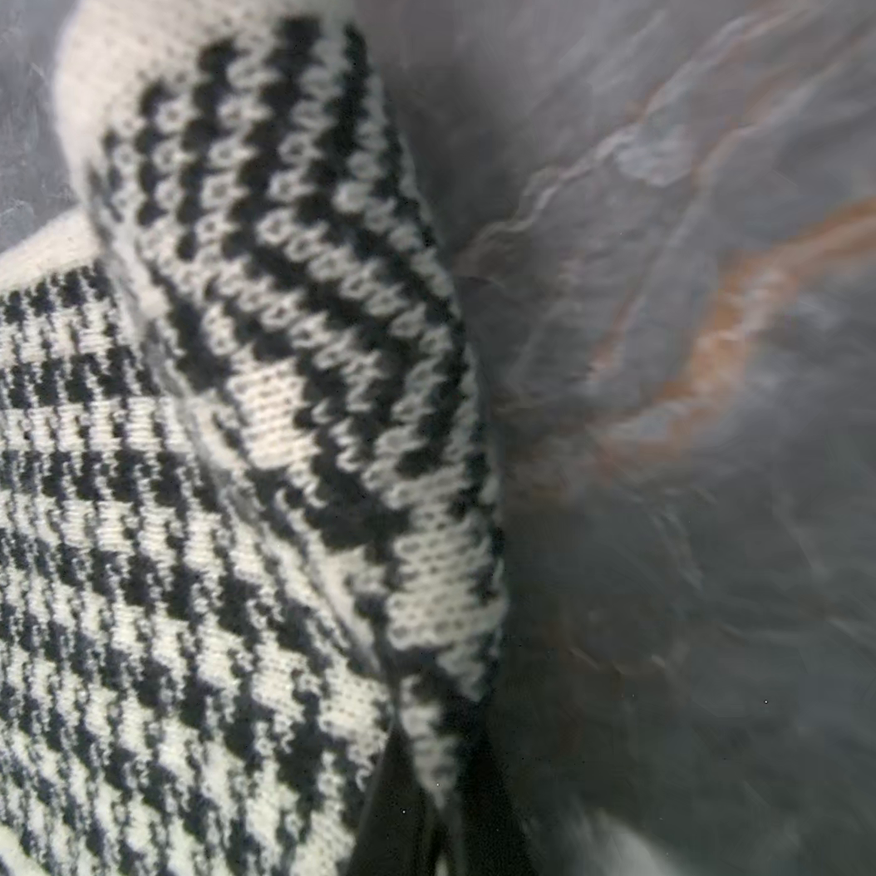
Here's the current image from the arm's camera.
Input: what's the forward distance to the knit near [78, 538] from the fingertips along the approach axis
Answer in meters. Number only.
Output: 0.073
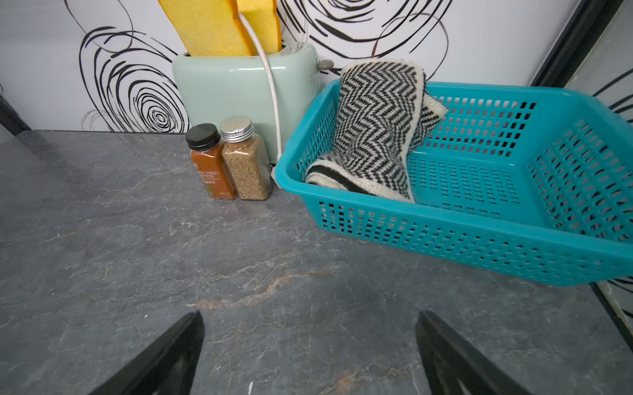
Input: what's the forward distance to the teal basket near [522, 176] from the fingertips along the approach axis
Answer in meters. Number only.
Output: 0.258
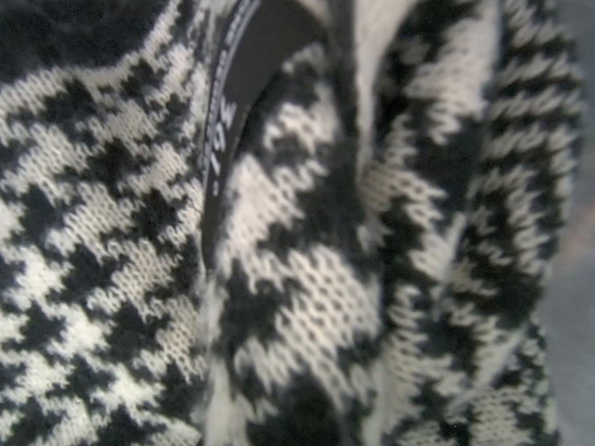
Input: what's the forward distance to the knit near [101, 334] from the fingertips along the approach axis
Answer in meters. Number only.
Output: 0.036
